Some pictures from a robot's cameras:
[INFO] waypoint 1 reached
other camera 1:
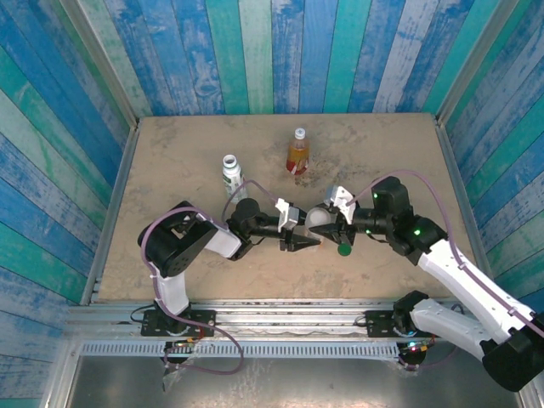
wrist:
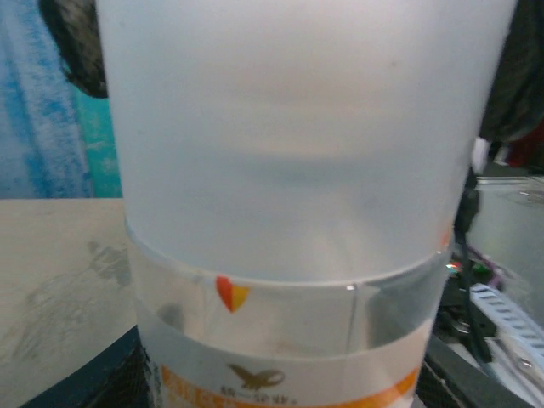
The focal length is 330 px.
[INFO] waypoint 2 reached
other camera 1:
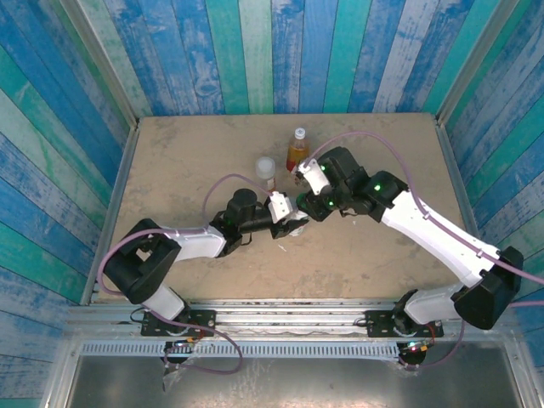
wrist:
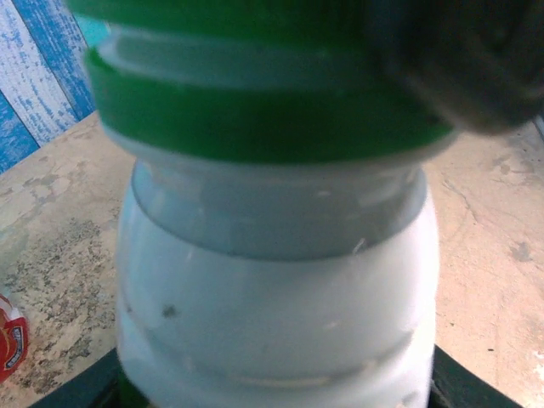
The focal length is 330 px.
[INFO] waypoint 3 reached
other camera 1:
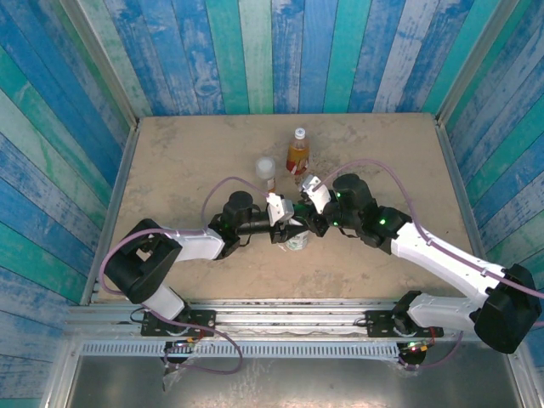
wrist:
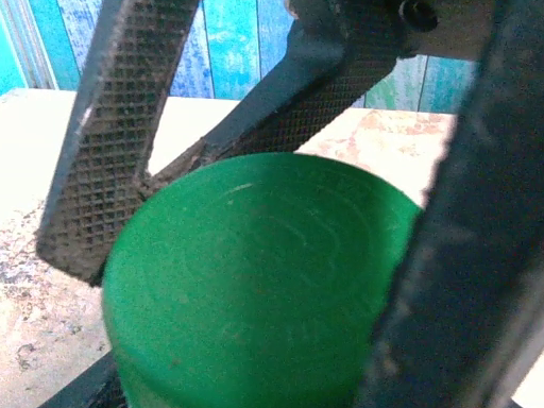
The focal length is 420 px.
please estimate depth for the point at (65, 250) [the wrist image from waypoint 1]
Depth: 40.8 cm.
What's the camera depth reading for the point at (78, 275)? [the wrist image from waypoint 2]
Roughly 30.9 cm.
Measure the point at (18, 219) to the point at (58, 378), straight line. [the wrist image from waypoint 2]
Around 24.3 cm, point to point.
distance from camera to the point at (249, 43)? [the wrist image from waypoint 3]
I'd estimate 61.8 cm.
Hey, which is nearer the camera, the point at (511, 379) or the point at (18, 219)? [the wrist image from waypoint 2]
Going with the point at (511, 379).
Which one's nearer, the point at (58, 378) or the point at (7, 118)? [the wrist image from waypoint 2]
The point at (58, 378) is nearer.
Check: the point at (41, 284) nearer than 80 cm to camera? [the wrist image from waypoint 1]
Yep.
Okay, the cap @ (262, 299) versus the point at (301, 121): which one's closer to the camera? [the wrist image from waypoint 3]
The cap @ (262, 299) sits closer.
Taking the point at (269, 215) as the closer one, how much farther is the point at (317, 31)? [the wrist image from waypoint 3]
by 2.5 cm
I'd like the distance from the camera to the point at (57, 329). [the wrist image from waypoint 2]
Around 26.7 cm.
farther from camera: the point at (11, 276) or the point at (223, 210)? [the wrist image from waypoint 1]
I'd go with the point at (11, 276).
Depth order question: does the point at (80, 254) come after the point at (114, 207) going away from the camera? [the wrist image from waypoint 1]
Nope.
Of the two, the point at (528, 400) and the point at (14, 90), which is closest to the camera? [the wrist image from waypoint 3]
I'd say the point at (528, 400).
